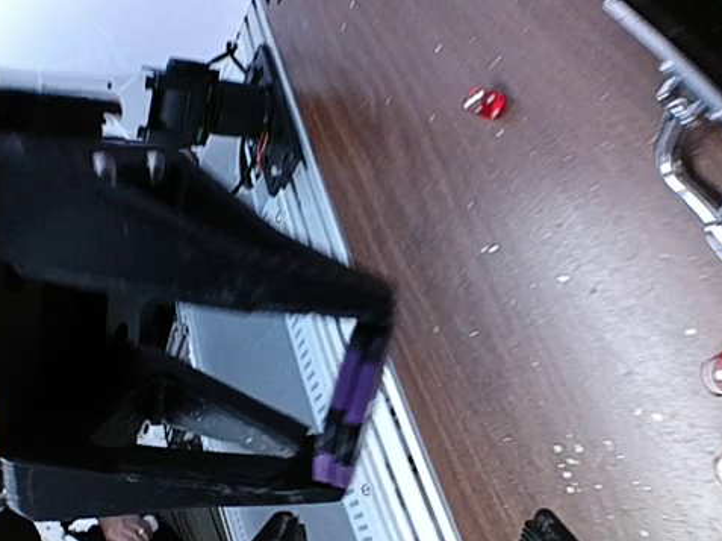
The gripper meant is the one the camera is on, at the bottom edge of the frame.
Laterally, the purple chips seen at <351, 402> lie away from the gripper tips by 1 cm to the left.
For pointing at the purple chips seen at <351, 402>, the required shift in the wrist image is up.
